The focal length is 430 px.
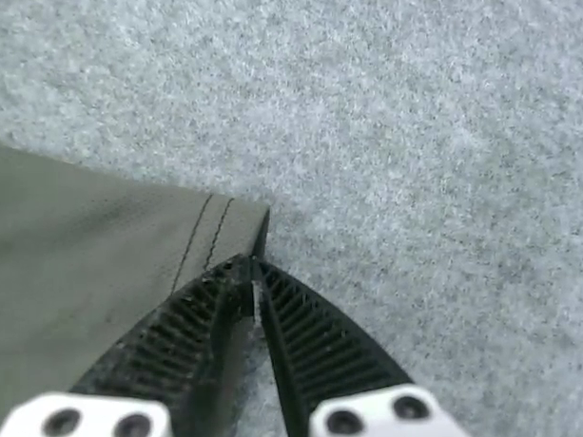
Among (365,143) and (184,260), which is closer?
(184,260)

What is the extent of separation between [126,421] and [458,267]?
12.8cm

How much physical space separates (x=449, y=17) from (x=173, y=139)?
0.116 meters

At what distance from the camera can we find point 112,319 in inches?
5.42

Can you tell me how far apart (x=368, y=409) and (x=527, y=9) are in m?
0.173

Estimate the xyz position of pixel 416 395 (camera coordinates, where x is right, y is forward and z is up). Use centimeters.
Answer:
(2.3, 8.0, -3.2)

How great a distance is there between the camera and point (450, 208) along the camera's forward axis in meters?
0.164

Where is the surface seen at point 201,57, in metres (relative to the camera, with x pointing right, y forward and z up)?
(-0.033, 0.156, 0.059)

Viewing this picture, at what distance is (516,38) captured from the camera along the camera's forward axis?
173mm

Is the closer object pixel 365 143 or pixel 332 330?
pixel 332 330

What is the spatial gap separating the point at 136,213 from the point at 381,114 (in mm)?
95

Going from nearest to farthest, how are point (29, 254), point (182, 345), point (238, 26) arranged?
point (182, 345), point (29, 254), point (238, 26)

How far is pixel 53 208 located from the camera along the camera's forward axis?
0.138 meters

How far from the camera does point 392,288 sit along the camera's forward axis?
0.158m

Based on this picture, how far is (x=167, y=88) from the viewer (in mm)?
153

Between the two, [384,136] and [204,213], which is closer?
[204,213]

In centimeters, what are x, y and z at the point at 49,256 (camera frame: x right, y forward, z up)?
(-7.7, 13.7, -1.2)

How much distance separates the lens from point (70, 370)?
0.135 m

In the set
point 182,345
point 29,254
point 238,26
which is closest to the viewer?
point 182,345

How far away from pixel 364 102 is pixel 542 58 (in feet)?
0.248

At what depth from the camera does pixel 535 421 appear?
0.532 feet

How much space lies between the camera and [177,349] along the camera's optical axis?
0.091 meters

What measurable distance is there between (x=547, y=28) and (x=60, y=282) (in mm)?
205
